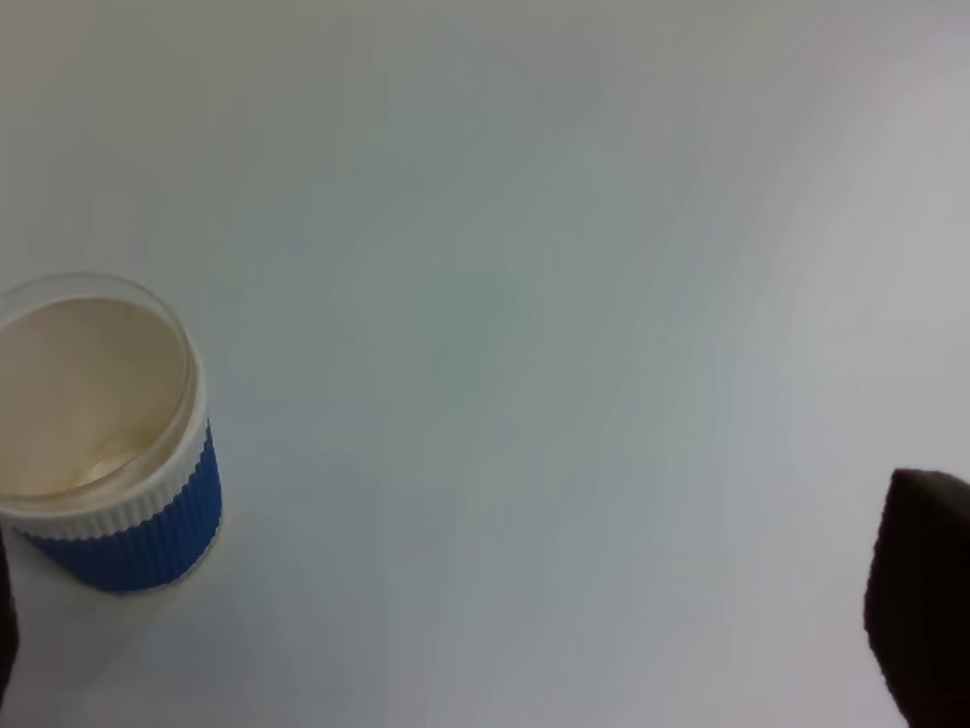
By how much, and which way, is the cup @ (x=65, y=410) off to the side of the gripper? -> I'd say 10.6 cm to the left.
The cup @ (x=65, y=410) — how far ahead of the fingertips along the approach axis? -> 17.1 cm more.
